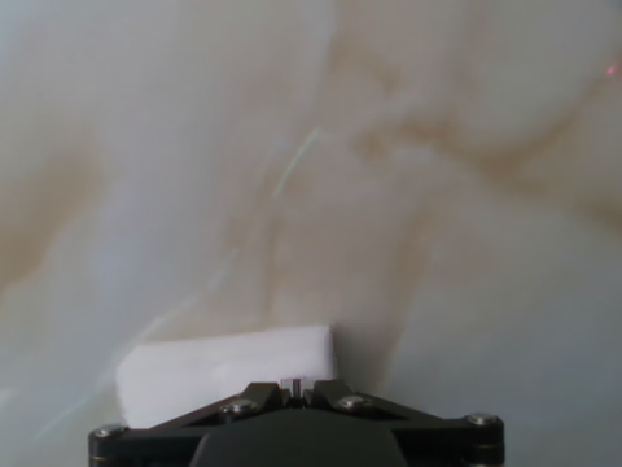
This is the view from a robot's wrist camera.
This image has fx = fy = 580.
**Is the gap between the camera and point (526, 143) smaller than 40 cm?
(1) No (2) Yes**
2

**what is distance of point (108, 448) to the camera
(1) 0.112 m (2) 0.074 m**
1

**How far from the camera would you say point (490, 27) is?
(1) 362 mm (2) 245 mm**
2

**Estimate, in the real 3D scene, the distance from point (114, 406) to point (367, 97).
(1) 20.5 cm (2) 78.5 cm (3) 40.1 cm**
1

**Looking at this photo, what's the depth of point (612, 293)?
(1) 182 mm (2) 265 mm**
2

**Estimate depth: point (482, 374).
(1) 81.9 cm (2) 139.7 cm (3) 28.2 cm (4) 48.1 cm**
3

